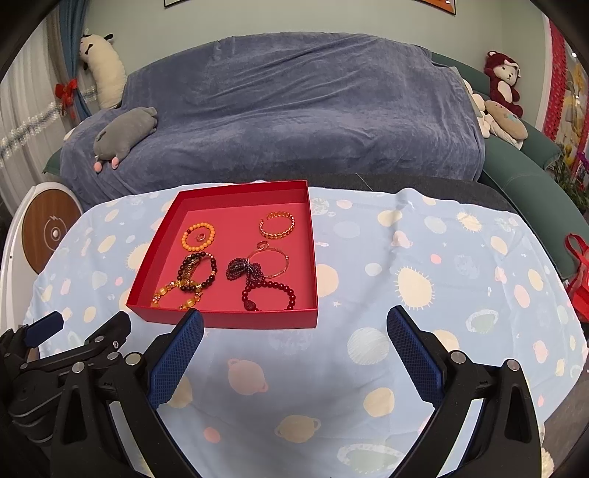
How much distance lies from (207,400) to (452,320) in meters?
0.32

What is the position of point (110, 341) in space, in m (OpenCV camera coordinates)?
(-0.114, 0.058, 0.097)

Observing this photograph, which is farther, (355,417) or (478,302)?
(478,302)

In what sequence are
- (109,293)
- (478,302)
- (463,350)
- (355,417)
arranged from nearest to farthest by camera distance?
(355,417)
(463,350)
(478,302)
(109,293)

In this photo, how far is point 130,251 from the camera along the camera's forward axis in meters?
0.35

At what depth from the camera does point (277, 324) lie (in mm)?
243

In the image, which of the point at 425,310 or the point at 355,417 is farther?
the point at 425,310

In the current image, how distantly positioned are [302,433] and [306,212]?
0.33 metres

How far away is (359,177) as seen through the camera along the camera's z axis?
18.78 inches

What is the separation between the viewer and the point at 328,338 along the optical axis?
24.5cm

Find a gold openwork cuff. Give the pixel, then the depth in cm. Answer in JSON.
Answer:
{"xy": [277, 225], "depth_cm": 37.4}

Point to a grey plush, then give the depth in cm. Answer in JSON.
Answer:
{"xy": [123, 134], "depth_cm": 79.1}

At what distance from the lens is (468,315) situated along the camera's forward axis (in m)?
0.24

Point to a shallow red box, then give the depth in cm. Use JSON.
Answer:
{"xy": [228, 319], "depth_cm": 23.2}

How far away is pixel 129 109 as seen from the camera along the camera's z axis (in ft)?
3.33

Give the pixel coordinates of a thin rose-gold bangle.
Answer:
[270, 261]

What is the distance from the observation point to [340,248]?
338 millimetres

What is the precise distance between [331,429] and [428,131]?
1124 millimetres

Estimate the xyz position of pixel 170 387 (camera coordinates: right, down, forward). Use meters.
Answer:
(-0.046, 0.052, 0.063)

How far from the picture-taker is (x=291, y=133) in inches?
32.00

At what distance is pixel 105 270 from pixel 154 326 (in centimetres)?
19.4

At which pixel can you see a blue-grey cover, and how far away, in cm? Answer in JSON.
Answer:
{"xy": [294, 103], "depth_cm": 97.9}
